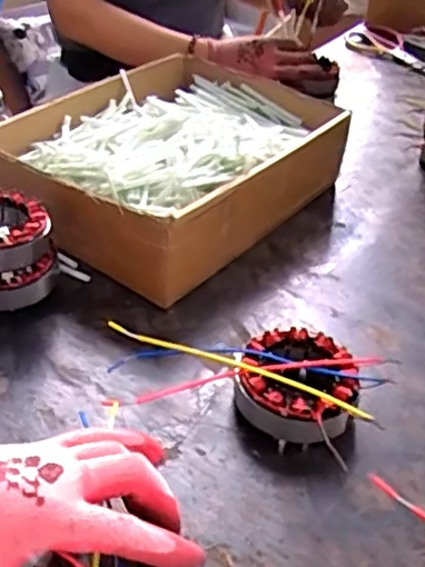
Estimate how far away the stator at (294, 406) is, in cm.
48.7
